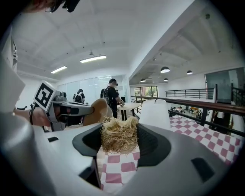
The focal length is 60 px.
Operator: The surface at x=104, y=75 from the bowl at x=97, y=111, distance (feet)? Reply in plain English.
Robot: distance from the surface at x=104, y=75 to the bowl at x=97, y=111 is roughly 12.0 feet
Operator: How far away from the viewer does the bowl at x=97, y=111 sit (feet)? Reply in plain English.
Robot: In this image, the depth of the bowl at x=97, y=111 is roughly 0.6 feet.
Operator: Which of the surface at x=100, y=114 or the surface at x=96, y=55 is the shorter distance from the camera? Reply in plain English.
Robot: Between the surface at x=100, y=114 and the surface at x=96, y=55, the lens is nearest to the surface at x=100, y=114.
Operator: What depth does the camera see the surface at x=76, y=51 at (feet)? Reply in plain English.
Robot: The surface at x=76, y=51 has a depth from the camera of 7.1 feet.
Operator: Give the 3D distance separating the surface at x=76, y=51 and the surface at x=111, y=51. In feet, please. Reply in plain English.
Robot: The distance of the surface at x=76, y=51 from the surface at x=111, y=51 is about 6.3 feet.
Operator: Tell me the distance from the viewpoint to the surface at x=104, y=75. In feet, please. Reply in plain English.
Robot: Measured from the camera, the surface at x=104, y=75 is 11.3 feet away.
